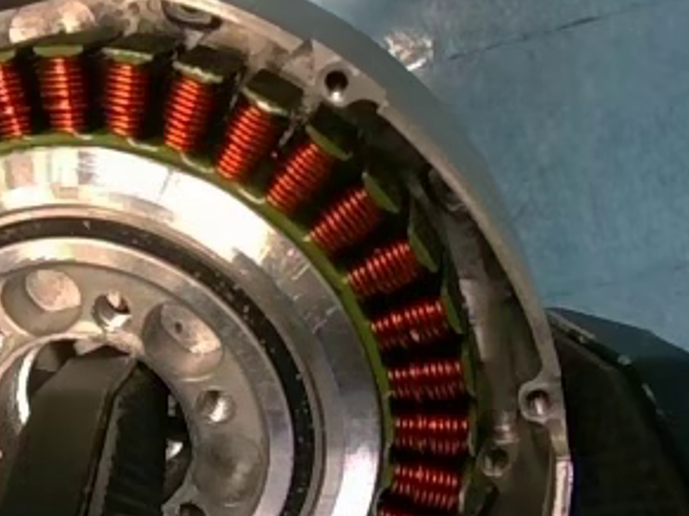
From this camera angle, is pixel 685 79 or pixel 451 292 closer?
pixel 451 292

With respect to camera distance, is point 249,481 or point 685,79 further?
point 685,79

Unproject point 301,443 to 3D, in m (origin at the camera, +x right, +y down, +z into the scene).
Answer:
(-0.004, 0.018, 0.093)

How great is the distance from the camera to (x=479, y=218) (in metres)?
0.083

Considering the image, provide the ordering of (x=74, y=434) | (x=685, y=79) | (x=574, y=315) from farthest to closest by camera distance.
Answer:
(x=685, y=79) → (x=574, y=315) → (x=74, y=434)

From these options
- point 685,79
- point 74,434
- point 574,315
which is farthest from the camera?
point 685,79

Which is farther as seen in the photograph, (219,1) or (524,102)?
(524,102)

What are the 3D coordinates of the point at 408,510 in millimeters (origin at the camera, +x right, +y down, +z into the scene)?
(6, 26, 98)

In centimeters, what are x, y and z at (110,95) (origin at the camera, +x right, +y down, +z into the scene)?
(-2.2, -1.5, 8.5)

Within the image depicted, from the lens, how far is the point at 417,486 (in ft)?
0.315

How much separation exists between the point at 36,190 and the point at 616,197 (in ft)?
0.282

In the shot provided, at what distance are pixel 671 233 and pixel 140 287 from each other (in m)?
0.082

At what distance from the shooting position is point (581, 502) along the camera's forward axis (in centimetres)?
9.4

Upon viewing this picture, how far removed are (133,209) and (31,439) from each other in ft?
0.075

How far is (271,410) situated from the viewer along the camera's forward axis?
0.091 metres

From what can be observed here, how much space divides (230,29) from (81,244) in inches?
0.98

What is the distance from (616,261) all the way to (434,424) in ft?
0.186

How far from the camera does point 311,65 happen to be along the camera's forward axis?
84 millimetres

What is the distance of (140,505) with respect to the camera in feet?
0.274

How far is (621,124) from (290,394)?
73 millimetres

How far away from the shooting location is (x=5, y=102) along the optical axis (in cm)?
8.4

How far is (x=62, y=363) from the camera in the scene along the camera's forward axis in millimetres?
94

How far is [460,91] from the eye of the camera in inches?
5.51
